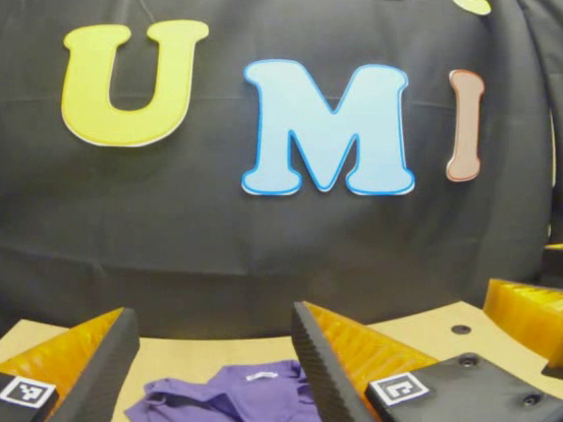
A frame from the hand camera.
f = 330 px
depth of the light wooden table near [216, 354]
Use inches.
Estimated at 25 in.
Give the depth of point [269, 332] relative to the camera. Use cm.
About 75 cm from the camera.
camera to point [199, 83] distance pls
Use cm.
It's 64 cm away.
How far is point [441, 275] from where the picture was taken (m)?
0.85 m from the camera.
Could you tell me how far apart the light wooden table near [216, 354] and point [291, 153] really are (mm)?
518 mm
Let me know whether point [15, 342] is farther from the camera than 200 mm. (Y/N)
Y
